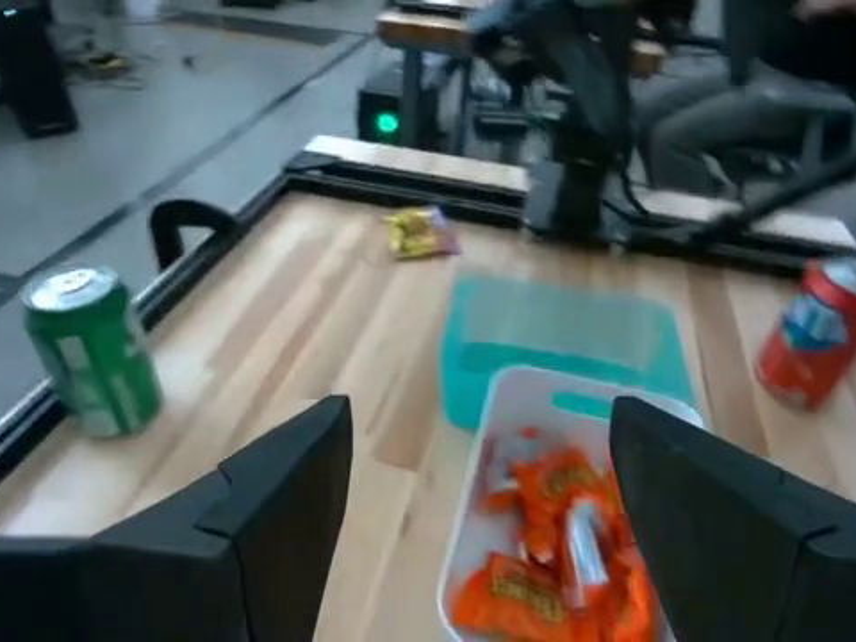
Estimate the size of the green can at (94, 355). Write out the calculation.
Physical size: about 12.6 cm
Edge pixels: (61, 270), (125, 435)
Size in the image = sqrt((125 - 61)^2 + (435 - 270)^2) = 177 px
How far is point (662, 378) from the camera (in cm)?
47.8
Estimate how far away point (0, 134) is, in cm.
292.3
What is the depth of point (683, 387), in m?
0.426
